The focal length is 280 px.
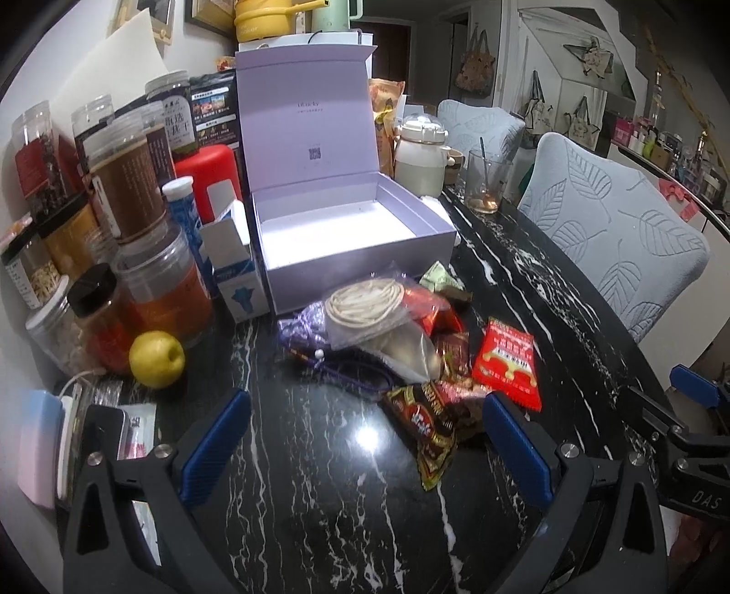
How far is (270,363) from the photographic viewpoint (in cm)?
24.7

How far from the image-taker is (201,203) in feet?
0.895

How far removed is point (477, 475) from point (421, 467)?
47 millimetres

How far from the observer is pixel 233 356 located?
249 millimetres

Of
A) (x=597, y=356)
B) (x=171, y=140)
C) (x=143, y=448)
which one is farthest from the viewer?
(x=597, y=356)

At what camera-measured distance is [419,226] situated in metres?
0.383

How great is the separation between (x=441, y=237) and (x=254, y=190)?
290mm

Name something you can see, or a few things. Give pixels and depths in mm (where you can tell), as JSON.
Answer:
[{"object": "lilac box", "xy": [351, 246]}, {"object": "dark wrapper", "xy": [424, 425], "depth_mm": 174}, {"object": "black marble table", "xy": [319, 511], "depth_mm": 158}, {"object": "purple pouch", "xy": [300, 327], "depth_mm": 230}, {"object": "red snack packet", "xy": [507, 360], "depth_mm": 199}]

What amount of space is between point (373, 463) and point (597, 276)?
503mm

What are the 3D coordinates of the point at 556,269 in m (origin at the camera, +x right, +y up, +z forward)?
(0.308, 0.063, 0.368)

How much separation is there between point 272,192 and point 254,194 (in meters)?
0.029

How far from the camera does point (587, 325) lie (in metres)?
0.286

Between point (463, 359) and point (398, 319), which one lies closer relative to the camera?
point (398, 319)

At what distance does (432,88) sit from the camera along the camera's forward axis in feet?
8.292

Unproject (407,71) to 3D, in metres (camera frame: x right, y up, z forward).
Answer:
(0.586, 3.142, 2.694)

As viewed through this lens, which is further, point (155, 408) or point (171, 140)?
point (171, 140)

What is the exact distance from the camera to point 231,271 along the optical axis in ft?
0.773

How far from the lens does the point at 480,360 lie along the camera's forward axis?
7.61 inches
